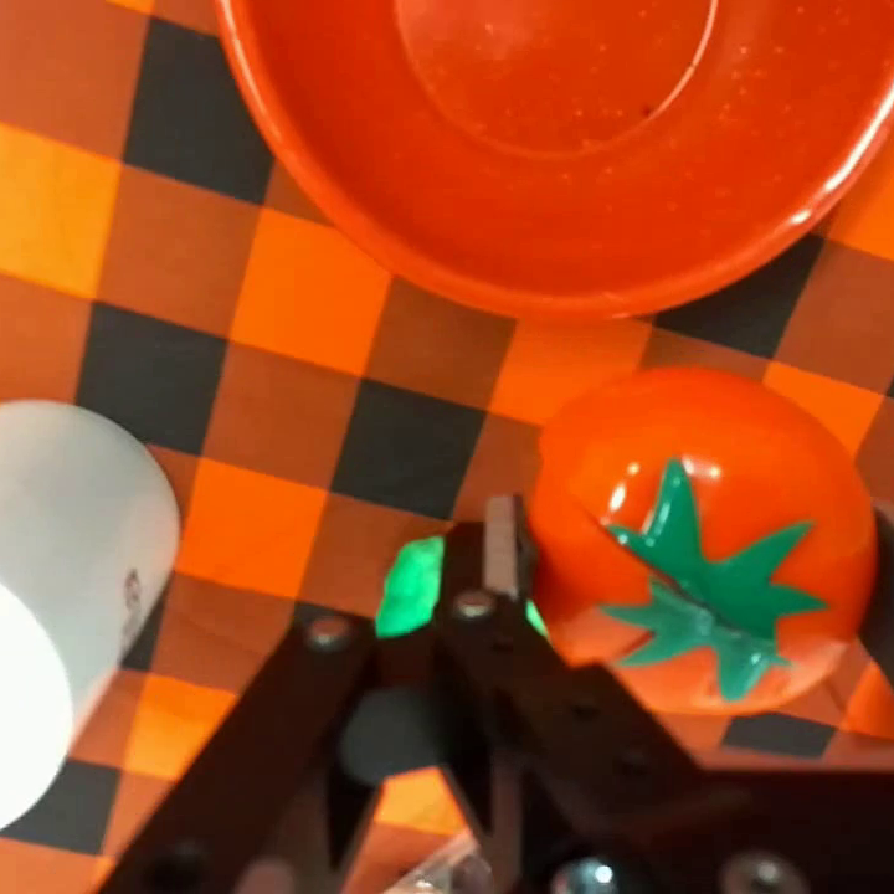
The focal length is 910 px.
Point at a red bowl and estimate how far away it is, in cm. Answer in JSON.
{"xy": [570, 153], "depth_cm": 26.6}
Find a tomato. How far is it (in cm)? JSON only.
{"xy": [703, 523], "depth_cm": 14.3}
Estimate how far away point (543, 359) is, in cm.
28.9
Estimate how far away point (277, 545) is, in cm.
30.4
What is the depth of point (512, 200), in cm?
25.6
